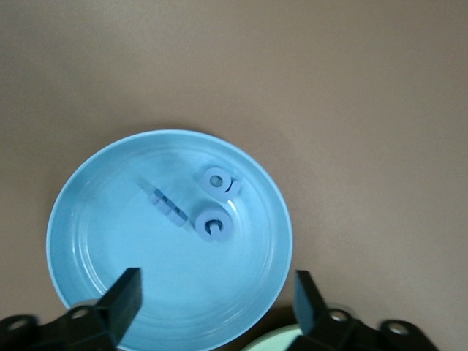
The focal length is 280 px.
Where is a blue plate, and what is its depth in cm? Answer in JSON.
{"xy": [110, 220], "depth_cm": 23.9}
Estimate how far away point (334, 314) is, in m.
0.107
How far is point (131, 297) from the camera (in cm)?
13.9
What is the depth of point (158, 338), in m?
0.254
